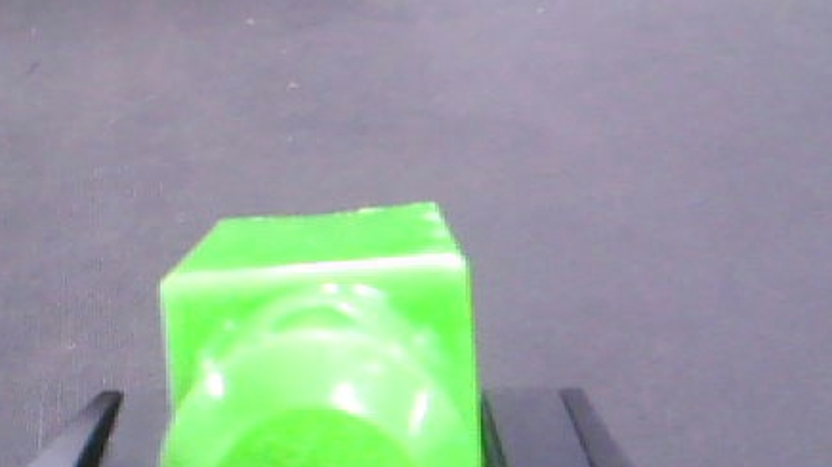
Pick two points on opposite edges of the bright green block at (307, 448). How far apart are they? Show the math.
Actual size ≈ 3.1 cm
Opposite edges: (163, 456), (479, 440)
Size in pixels = √((479 − 163)² + (456 − 440)²) = 316 px
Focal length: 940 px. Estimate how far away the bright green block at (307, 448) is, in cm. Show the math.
Distance from the camera = focal length × actual size / size in pixels = 940 × 3.1 / 316 = 9.2 cm
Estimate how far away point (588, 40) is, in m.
0.842
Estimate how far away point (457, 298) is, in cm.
10.3
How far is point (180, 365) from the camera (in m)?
0.101
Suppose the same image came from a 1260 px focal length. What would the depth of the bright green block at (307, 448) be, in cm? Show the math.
Distance from the camera = focal length × actual size / size in pixels = 1260 × 3.1 / 316 = 12.4 cm
